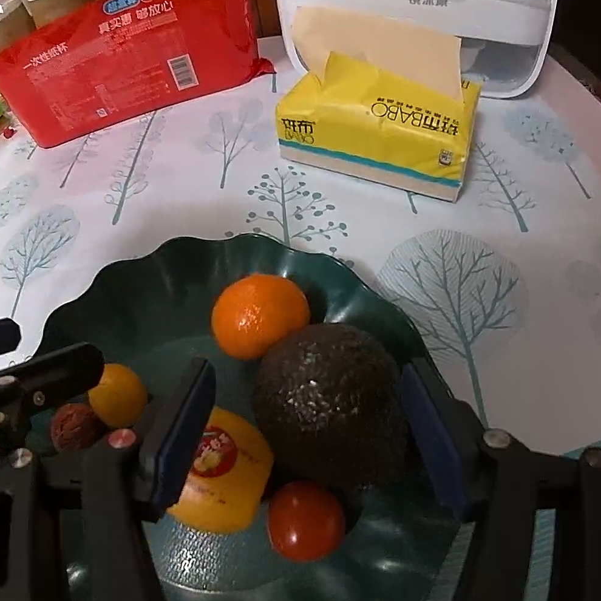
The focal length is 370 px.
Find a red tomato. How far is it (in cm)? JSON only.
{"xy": [305, 519], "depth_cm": 11.9}
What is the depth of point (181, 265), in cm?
20.3
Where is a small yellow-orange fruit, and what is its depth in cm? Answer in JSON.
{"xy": [117, 394], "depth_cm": 15.2}
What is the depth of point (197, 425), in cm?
9.0
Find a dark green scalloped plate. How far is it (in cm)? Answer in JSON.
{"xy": [112, 286], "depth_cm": 19.7}
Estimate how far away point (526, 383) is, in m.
0.166
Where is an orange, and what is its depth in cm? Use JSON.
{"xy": [259, 315], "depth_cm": 15.6}
